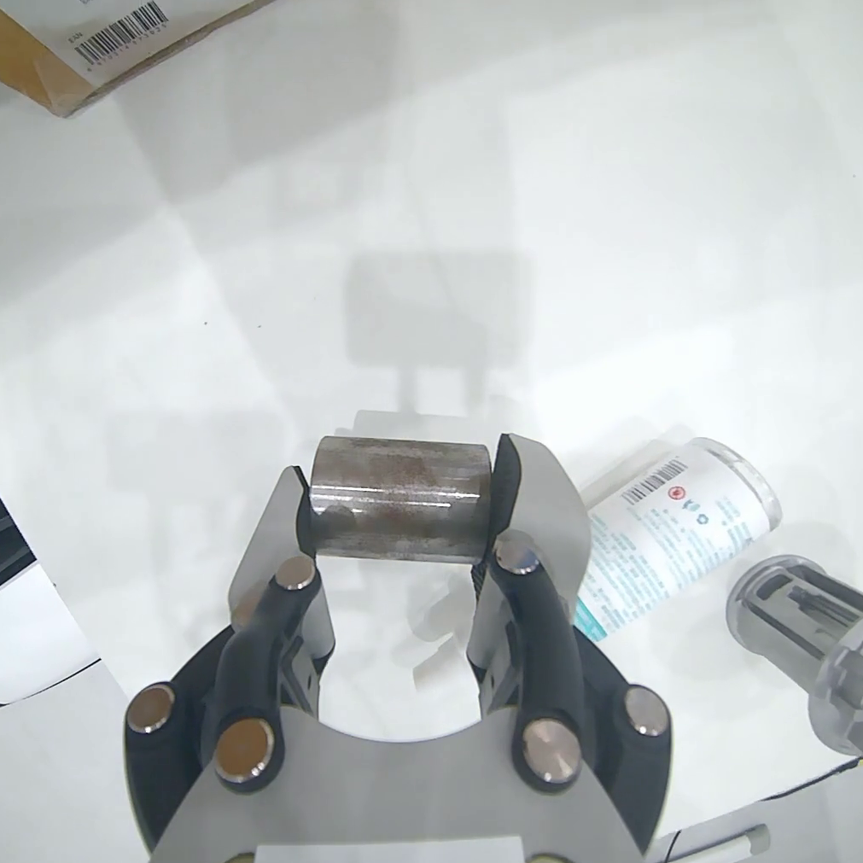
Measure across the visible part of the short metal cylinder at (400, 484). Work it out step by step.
Real size ~ 3.3 cm
Edges: (396, 559), (403, 440)
Size in pixels = sqrt((403 - 396)**2 + (559 - 440)**2) = 119 px
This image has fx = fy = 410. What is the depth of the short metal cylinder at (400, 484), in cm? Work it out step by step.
Distance from the camera = focal length * real size / size in pixels = 410 * 3.3 / 119 = 11.4 cm
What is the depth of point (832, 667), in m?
0.115
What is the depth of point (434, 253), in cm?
15.0
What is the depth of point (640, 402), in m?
0.155
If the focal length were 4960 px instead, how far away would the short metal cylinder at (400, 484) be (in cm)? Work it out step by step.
Distance from the camera = focal length * real size / size in pixels = 4960 * 3.3 / 119 = 137.5 cm
